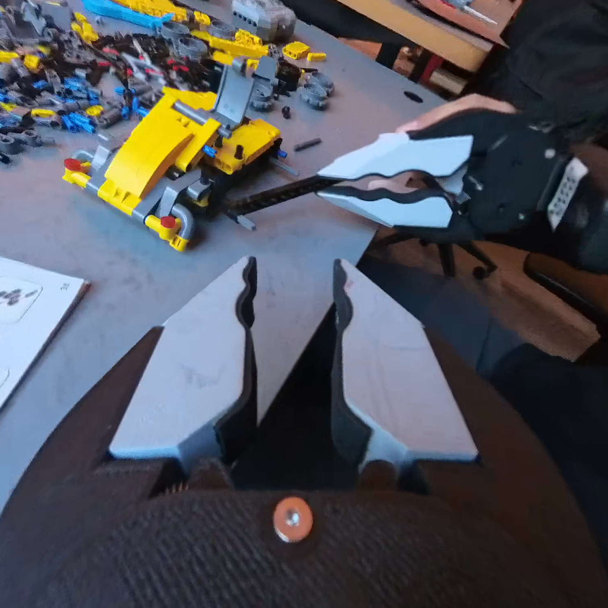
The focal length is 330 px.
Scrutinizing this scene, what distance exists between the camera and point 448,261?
4.024 feet

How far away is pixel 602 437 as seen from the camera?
0.20 meters

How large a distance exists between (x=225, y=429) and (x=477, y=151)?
232 millimetres

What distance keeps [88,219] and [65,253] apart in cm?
2.8

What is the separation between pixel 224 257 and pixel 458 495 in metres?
0.18

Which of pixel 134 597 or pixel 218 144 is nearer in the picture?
pixel 134 597

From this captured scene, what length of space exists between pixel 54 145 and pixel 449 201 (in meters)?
0.28

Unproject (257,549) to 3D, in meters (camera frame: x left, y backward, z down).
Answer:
(0.007, -0.048, 0.035)

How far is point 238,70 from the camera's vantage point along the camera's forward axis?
0.21 m

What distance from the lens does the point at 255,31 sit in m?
0.43

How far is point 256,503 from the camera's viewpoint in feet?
0.17

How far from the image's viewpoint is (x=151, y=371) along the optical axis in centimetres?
7.9

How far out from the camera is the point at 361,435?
0.231 ft

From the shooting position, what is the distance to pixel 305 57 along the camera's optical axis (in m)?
0.47

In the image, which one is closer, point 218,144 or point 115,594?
point 115,594

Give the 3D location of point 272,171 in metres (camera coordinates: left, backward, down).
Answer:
(0.028, -0.278, -0.116)

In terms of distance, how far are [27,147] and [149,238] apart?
0.11 m

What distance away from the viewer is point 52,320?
0.15 metres

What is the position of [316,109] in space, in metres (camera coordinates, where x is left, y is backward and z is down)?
(-0.014, -0.378, -0.232)

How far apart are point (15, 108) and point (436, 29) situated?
1.942ft
